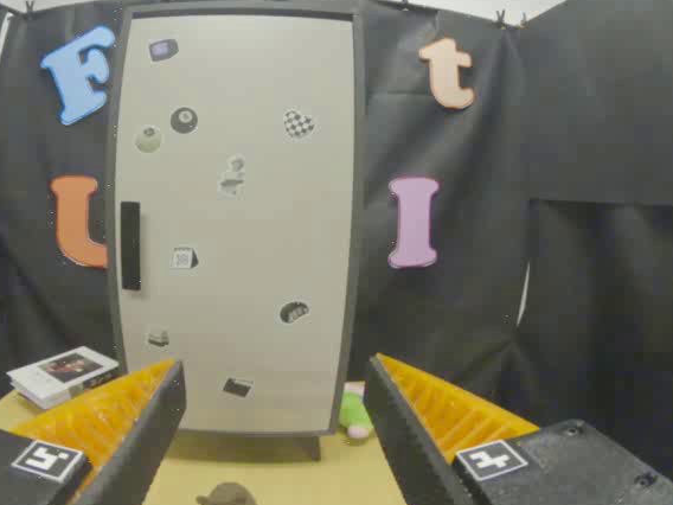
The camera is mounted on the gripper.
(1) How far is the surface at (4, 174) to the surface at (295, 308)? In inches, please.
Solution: Around 41.3 inches, point to point.
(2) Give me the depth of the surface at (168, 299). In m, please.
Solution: Its depth is about 0.513 metres.
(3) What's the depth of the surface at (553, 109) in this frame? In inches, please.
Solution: Roughly 36.0 inches.
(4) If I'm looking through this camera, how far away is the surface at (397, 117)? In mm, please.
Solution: It's about 1064 millimetres away.
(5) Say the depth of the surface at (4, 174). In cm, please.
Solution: Close to 81.8 centimetres.
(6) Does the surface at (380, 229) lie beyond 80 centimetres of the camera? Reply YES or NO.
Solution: YES
